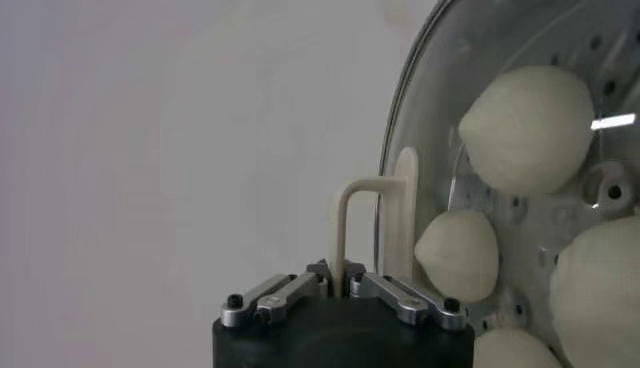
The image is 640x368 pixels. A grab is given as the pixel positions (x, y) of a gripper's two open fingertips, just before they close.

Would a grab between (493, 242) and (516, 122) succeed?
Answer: No

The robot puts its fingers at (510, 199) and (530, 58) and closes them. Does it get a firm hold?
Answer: Yes

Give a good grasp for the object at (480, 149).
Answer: [[508, 198], [539, 60]]

